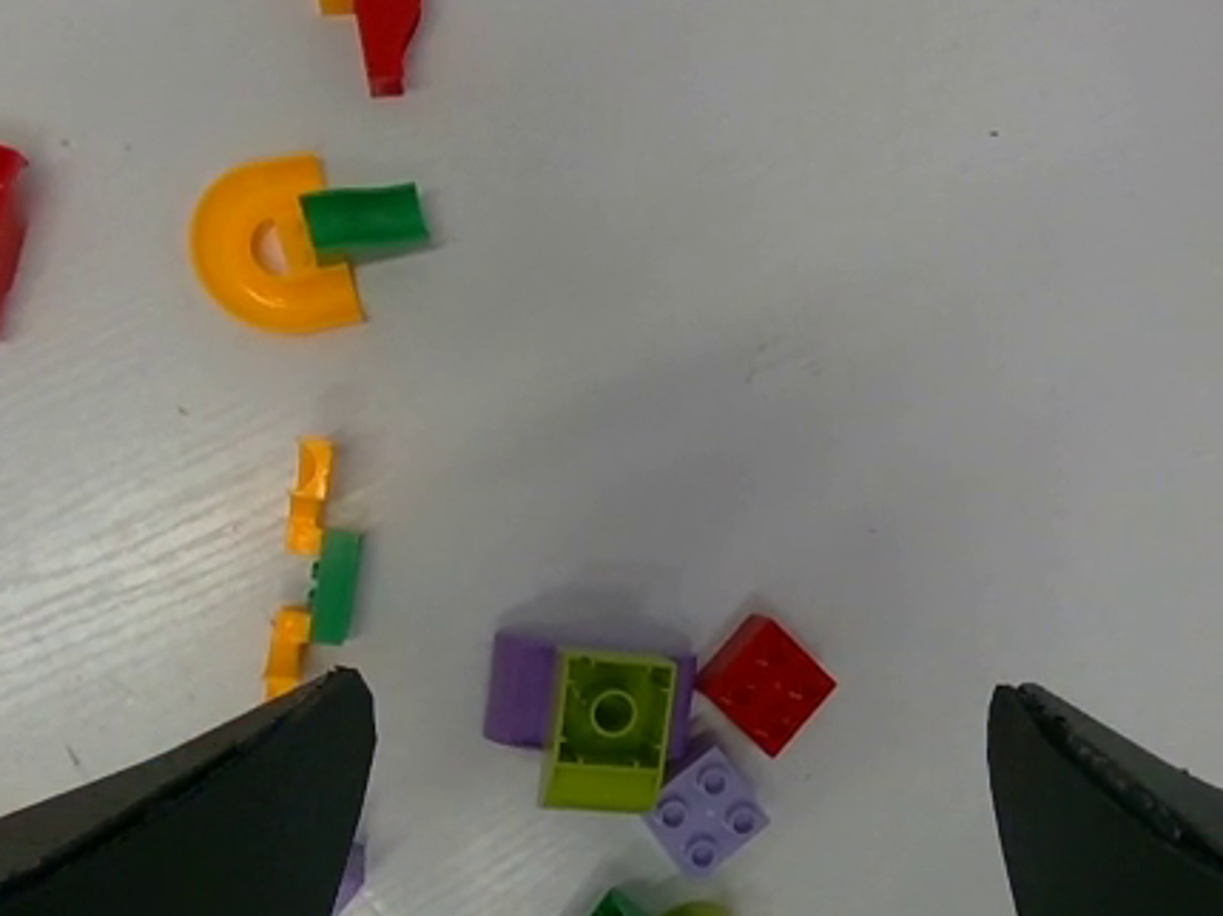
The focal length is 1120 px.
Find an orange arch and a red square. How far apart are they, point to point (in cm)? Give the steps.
Orange arch: at (274, 251), depth ~ 31.1 cm
Red square: at (769, 684), depth ~ 34.5 cm
Difference in the image plane ~ 18.8 cm
Depth difference = 34.5 - 31.1 = 3.4 cm
Straight-line distance = sqrt(difference in the image plane**2 + depth difference**2) = sqrt(18.8**2 + 3.4**2) = 19.1 cm
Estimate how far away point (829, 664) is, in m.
0.370
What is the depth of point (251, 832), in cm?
11.3
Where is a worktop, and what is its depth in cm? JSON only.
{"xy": [1096, 305], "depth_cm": 39.2}
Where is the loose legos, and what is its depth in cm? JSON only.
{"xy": [607, 721], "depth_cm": 31.5}
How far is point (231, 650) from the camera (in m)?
0.317
